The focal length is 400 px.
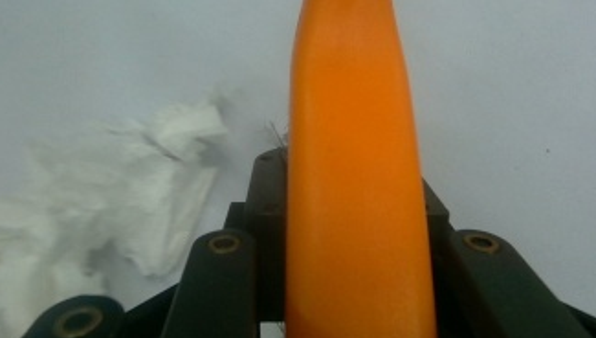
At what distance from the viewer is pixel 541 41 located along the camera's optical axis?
191mm

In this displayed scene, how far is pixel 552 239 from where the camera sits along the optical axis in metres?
0.155

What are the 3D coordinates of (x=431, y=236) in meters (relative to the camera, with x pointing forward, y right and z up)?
(0.080, 0.027, -0.013)

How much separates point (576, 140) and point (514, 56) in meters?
0.048

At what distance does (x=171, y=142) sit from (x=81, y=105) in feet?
0.190

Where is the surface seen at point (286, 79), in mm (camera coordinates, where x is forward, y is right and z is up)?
(192, -5, 43)

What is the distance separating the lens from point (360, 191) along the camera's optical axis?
7.4cm

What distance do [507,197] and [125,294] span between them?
157mm

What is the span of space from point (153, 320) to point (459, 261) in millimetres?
53

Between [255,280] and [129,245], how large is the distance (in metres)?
0.115

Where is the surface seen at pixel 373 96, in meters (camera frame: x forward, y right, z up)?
(0.082, 0.016, 0.015)

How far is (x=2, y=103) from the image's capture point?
0.195 meters

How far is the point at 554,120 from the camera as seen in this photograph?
17.5 cm

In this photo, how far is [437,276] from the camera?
7.7cm

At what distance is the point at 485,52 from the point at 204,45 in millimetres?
139

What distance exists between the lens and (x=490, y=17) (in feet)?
0.650

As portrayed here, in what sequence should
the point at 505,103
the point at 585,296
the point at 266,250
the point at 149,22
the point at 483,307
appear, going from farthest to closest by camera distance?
the point at 149,22 > the point at 505,103 > the point at 585,296 > the point at 266,250 > the point at 483,307

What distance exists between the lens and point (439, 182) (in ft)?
0.547

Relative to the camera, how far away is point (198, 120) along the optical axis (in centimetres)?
17.5

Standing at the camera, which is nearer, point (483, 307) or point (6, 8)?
point (483, 307)

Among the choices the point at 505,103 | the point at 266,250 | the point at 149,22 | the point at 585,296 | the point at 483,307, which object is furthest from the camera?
the point at 149,22

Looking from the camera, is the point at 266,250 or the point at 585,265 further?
the point at 585,265
